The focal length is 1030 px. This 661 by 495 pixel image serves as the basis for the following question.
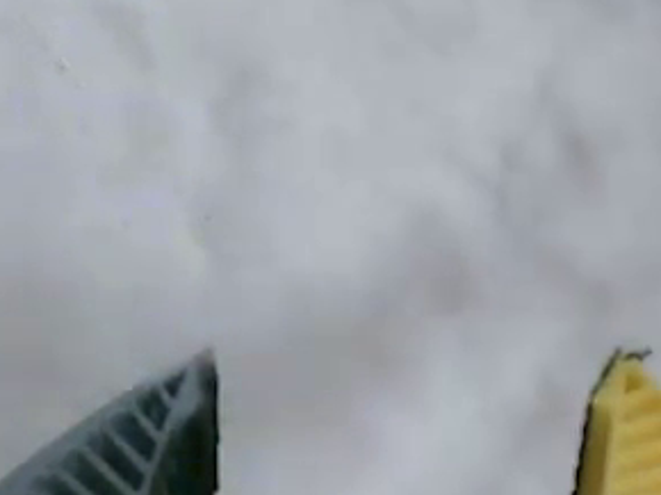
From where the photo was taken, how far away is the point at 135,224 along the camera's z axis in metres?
0.151

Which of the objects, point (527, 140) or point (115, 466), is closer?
point (115, 466)

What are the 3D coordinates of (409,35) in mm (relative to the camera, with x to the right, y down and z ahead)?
(11, -30, 144)

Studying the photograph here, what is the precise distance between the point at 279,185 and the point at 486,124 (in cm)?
3.0

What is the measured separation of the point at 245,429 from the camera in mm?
155

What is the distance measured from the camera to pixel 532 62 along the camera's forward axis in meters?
0.144

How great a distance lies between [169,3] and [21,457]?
0.073 metres

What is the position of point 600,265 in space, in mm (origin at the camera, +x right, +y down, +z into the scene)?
(37, 2, 148)

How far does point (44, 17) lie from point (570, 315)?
0.086 m

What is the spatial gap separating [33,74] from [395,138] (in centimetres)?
5.3

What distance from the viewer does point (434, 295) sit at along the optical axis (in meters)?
0.149

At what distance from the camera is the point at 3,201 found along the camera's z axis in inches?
5.93

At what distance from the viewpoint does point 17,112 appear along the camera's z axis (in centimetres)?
14.8

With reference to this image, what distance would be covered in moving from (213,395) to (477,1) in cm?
6.5

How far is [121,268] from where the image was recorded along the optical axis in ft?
0.501

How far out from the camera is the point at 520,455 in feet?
0.499

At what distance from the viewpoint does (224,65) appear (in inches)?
5.78

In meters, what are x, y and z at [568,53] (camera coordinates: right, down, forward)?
(0.032, -0.026, 0.143)

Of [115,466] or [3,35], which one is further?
[3,35]

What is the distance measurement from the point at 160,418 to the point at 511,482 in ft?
0.196
